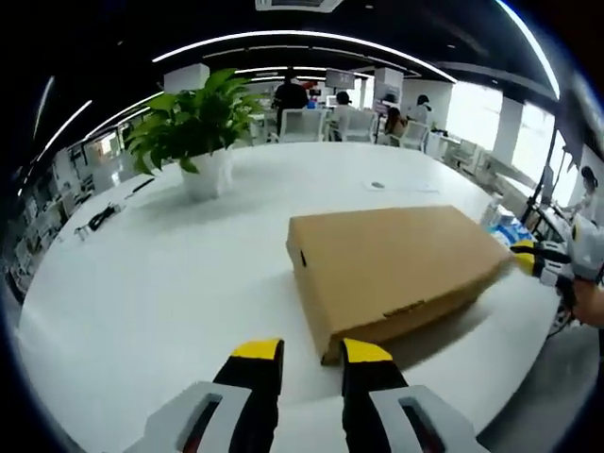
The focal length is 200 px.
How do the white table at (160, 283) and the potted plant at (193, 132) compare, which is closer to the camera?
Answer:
white table
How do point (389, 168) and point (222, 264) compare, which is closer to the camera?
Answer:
point (222, 264)
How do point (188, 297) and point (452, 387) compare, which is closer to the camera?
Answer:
point (452, 387)
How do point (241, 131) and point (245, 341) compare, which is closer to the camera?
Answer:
point (245, 341)
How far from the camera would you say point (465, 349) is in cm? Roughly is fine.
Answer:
19
